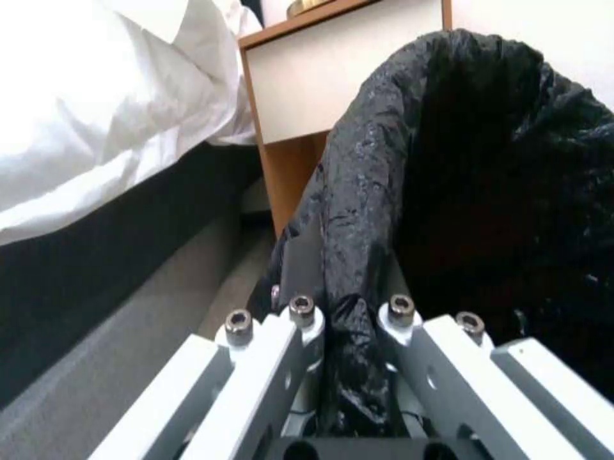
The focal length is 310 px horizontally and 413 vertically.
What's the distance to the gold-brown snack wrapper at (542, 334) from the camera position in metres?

not in the image

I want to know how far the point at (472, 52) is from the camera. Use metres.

0.152

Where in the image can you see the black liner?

(357, 211)

